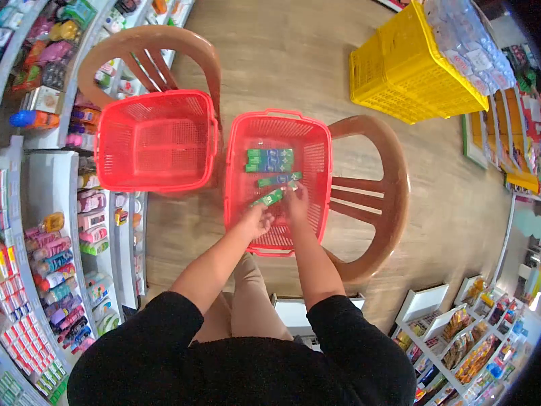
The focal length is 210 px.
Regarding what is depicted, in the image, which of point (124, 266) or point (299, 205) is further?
point (124, 266)

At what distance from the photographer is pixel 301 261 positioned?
493 millimetres

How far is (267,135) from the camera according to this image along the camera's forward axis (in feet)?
2.37

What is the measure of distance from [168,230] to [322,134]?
967 mm

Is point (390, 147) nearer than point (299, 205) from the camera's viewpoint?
Yes

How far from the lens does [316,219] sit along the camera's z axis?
625mm

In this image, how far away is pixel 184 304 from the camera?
30.4 centimetres

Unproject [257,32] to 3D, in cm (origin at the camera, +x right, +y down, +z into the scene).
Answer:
(-4.8, -103.0, 95.2)

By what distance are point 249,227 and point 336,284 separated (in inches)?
9.87

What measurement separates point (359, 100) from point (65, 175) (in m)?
1.51

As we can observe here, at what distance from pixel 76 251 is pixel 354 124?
36.28 inches

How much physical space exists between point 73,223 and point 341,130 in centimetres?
86.2

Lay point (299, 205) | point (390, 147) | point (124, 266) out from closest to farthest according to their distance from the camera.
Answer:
point (390, 147)
point (299, 205)
point (124, 266)

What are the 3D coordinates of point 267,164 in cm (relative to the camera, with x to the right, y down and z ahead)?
(-1.0, -13.8, 73.5)

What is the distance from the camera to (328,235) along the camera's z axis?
130.3cm

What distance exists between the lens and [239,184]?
750 mm

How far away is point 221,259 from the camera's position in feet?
1.36

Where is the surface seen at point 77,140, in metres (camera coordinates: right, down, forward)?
(-0.591, -0.198, 0.417)

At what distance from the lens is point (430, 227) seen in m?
1.35

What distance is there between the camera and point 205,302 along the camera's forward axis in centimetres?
33.9

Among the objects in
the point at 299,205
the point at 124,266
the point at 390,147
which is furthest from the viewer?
the point at 124,266

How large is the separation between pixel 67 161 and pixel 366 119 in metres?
0.84
